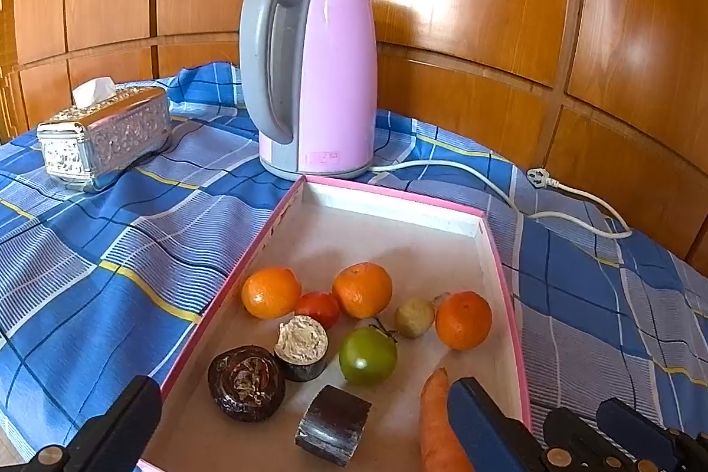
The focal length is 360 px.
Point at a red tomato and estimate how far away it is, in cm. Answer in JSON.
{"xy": [319, 309], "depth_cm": 22.1}
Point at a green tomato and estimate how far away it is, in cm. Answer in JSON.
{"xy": [367, 356], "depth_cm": 19.2}
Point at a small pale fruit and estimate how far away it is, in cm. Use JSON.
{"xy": [415, 316], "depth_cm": 22.6}
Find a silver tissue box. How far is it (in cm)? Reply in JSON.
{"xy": [107, 138], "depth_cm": 38.0}
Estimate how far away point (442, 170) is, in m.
0.46
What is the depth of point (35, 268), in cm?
27.2
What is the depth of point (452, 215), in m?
0.33
